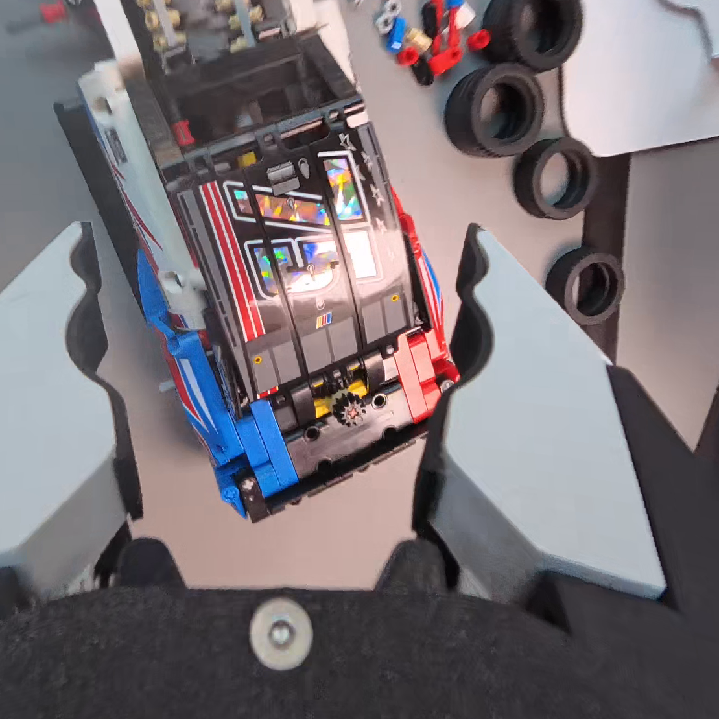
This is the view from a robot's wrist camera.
[request] I'd like the distance from the camera to the surface at column 82, row 270. Answer in mm. Tell me briefly.
[reply] Approximately 103 mm.
[request] I'd like the distance from the camera to the surface at column 107, row 235. Answer in mm. Tell me briefly.
[reply] Approximately 205 mm.
[request] I'd like the distance from the camera to the surface at column 170, row 167. Answer in mm. Tell me briefly.
[reply] Approximately 149 mm.
[request] I'd like the distance from the camera to the surface at column 344, row 555. Answer in mm. Tell me briefly.
[reply] Approximately 313 mm.
[request] I'd like the distance from the camera to the surface at column 242, row 476. Answer in mm. Tell me briefly.
[reply] Approximately 220 mm.
[request] I'd like the distance from the camera to the surface at column 34, row 165. Answer in mm. Tell me briefly.
[reply] Approximately 184 mm.
[request] camera to the surface at column 15, row 541 distance pls
Answer in mm. Tell me briefly.
[reply] 60 mm, roughly.
